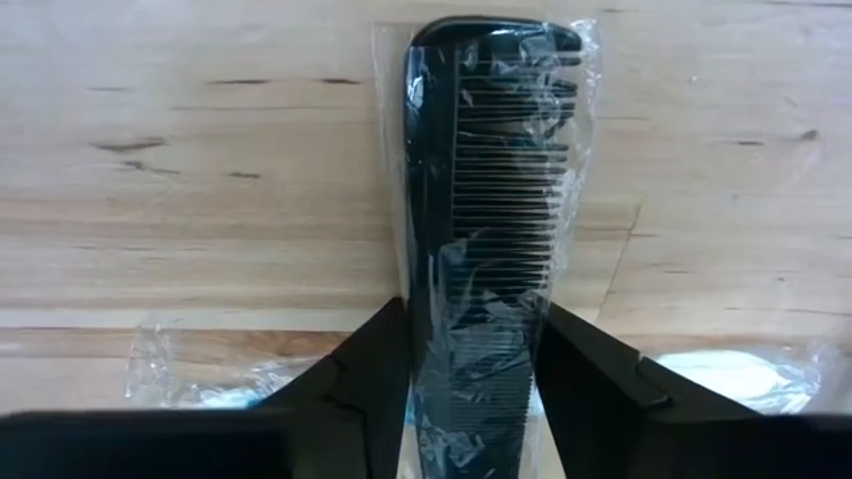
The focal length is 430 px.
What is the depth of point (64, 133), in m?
0.077
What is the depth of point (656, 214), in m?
0.090
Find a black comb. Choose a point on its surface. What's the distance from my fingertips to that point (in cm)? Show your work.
Where the fingertips would meet: pixel (469, 318), depth ~ 11.0 cm
Black comb: pixel (489, 97), depth ~ 6.9 cm
Ahead = object depth - fingertip depth = 6.9 - 11.0 = -4.1 cm
Right of the fingertips ~ 0.0 cm
Down from the fingertips ~ -4.2 cm
Distance = sqrt(ahead**2 + right**2 + down**2) = sqrt((-4.1)**2 + 0.0**2 + (-4.2)**2) = 5.9 cm
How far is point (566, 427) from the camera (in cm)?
7.8
